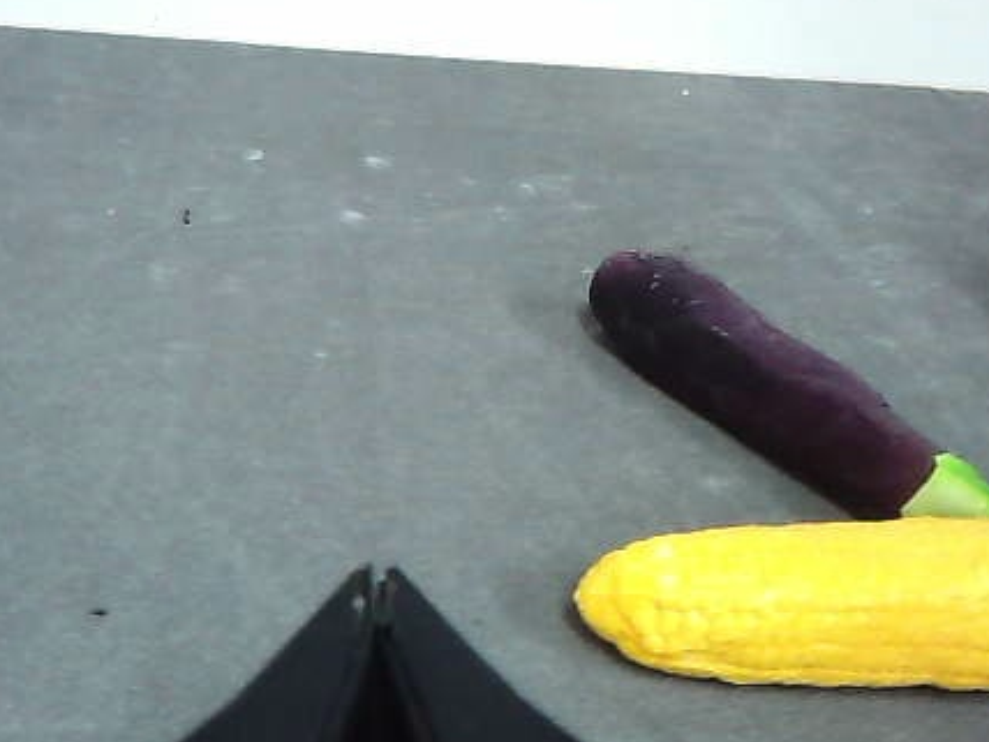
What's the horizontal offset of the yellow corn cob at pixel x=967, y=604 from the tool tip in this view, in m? 0.142 to the right
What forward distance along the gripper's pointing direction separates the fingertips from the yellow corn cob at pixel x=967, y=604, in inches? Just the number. 4.1
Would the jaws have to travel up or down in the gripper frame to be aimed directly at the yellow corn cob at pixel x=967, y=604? down
